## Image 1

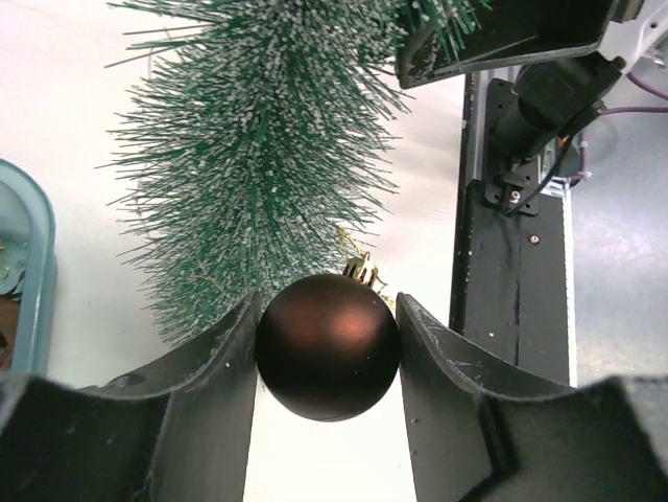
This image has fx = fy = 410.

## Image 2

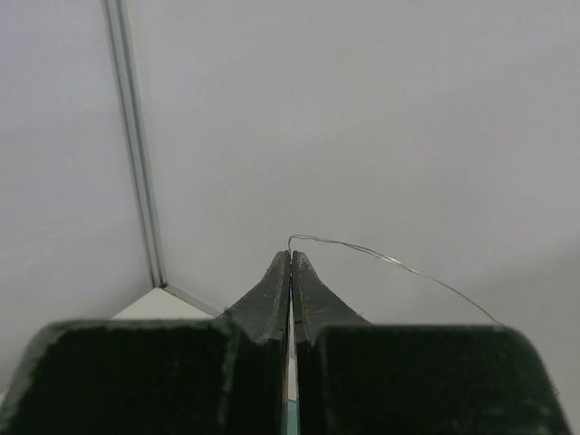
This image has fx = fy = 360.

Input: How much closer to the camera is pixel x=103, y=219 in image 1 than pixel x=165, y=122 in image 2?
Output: 29.6 centimetres
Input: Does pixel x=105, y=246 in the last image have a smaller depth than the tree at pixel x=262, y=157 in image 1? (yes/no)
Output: no
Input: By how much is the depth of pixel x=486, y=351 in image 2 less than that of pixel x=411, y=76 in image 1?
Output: 10.9 centimetres
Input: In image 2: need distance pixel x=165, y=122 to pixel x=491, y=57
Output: around 56.0 centimetres
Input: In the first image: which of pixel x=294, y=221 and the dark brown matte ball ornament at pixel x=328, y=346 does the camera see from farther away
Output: pixel x=294, y=221
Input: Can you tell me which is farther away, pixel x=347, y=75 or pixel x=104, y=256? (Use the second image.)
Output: pixel x=104, y=256
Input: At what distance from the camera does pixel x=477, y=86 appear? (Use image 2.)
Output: around 39.8 centimetres
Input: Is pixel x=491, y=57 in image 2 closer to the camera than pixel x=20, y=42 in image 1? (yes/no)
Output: yes
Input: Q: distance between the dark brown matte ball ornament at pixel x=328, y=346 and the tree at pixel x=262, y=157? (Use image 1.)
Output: around 7.3 centimetres
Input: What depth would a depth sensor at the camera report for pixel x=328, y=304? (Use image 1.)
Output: around 12.5 centimetres
